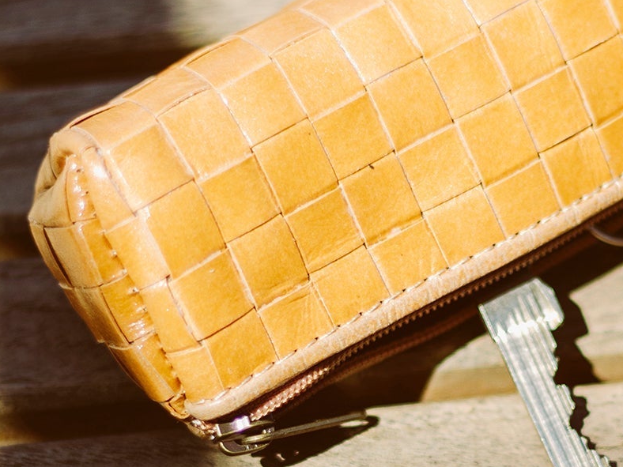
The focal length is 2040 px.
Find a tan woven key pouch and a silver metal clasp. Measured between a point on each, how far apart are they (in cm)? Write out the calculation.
Tan woven key pouch: pixel (436, 118), depth ≈ 29.8 cm
Silver metal clasp: pixel (268, 430), depth ≈ 30.0 cm
Offset across the image ≈ 5.2 cm
Depth offset = 30.0 − 29.8 = 0.2 cm
Total distance = √(offset across the image² + depth offset²) = √(5.2² + 0.2²) = 5.2 cm
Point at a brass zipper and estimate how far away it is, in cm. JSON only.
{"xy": [440, 313], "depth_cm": 30.6}
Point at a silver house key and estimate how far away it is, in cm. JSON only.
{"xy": [541, 384], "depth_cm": 30.7}
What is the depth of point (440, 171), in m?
0.299
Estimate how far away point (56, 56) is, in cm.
33.9
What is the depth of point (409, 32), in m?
0.298
